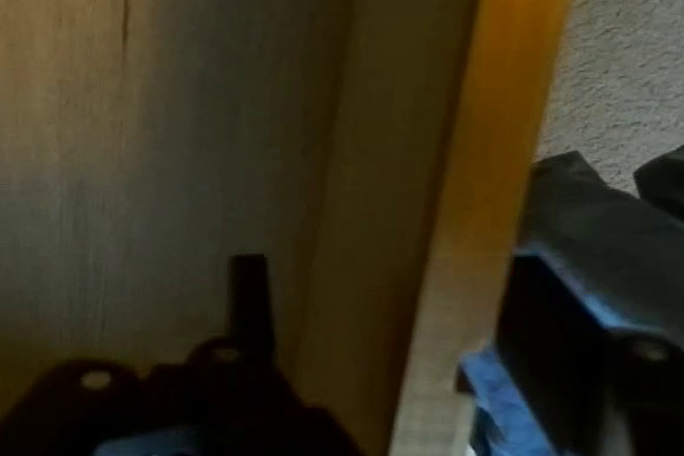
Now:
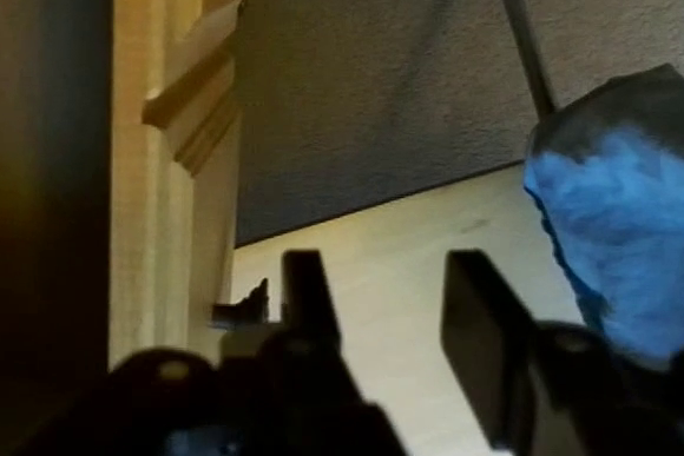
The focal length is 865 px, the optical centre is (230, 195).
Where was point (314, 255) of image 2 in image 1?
on the gripper
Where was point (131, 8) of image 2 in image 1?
moved
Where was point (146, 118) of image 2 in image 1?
moved
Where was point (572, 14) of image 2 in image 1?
hidden
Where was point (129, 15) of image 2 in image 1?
moved
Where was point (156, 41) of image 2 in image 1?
moved
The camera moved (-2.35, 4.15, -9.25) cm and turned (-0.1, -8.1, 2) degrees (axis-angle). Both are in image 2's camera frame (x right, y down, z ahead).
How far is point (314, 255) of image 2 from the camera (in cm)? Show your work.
In image 1: it moves with the camera, so can't triangulate
Depth by eye ≈ 16.6 cm
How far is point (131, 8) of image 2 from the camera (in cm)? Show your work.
In image 1: it moved, so can't triangulate
Depth by eye ≈ 19.8 cm
